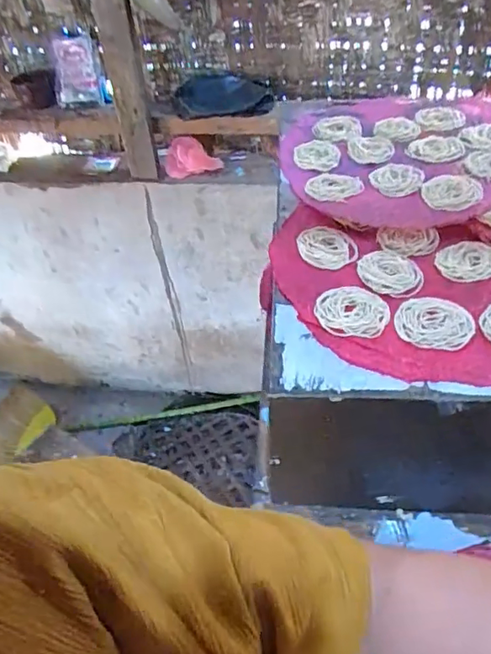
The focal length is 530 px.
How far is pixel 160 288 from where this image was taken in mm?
1366

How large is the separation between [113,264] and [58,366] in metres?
0.51

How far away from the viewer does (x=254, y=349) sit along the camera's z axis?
153.7 centimetres

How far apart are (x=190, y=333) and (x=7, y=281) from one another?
1.651 ft

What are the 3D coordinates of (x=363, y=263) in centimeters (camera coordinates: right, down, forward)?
(13.3, -7.2, 59.4)

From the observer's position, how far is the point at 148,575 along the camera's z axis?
0.22 m

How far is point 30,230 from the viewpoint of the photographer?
1.27 m

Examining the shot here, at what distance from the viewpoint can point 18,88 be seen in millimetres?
1069

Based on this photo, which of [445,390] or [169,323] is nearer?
[445,390]

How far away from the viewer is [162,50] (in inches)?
42.75

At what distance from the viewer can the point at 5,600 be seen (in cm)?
19.3

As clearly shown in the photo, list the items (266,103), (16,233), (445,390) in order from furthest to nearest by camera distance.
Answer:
(16,233)
(266,103)
(445,390)

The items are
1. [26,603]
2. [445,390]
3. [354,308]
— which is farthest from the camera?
[354,308]

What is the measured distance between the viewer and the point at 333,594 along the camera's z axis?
27.8 cm

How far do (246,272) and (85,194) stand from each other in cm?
42.1

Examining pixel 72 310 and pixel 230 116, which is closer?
pixel 230 116

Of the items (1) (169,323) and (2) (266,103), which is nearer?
(2) (266,103)

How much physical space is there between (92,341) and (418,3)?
1157mm

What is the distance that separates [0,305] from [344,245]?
1.17m

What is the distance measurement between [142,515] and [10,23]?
1.15 metres

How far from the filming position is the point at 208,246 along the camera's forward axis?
125.9 centimetres

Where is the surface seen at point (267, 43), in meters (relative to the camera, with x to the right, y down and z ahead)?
(0.045, -0.579, 1.073)

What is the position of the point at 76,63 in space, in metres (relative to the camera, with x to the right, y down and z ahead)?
(-0.340, -0.531, 1.061)
